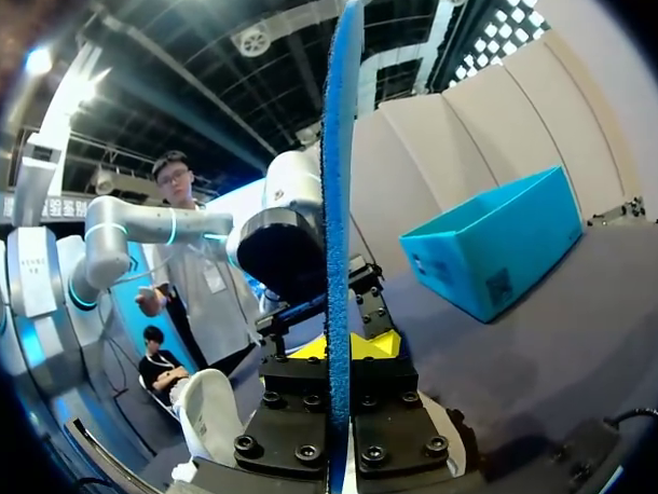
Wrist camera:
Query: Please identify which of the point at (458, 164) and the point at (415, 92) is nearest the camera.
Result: the point at (458, 164)
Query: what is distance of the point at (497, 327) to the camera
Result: 0.23 meters
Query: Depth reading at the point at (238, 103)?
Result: 4.27 meters
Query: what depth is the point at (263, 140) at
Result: 5.88 meters
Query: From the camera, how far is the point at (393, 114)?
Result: 1.60 meters
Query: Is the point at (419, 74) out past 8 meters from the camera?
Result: no
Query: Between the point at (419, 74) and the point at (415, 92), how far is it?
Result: 0.59 meters
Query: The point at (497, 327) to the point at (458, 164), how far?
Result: 1.85 meters
